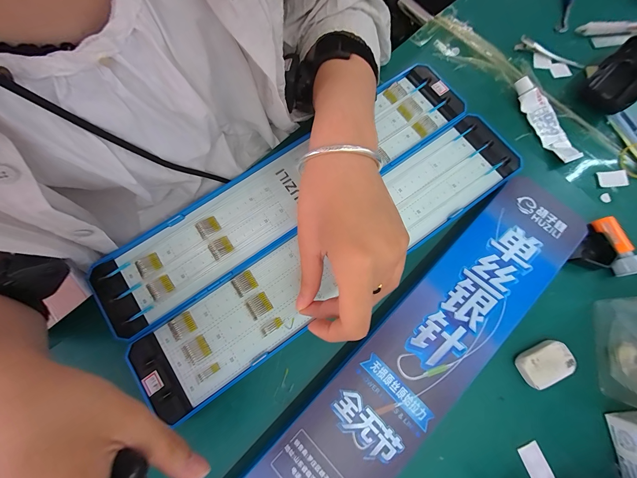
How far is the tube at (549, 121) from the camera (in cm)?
31.2
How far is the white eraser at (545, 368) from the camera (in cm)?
25.2
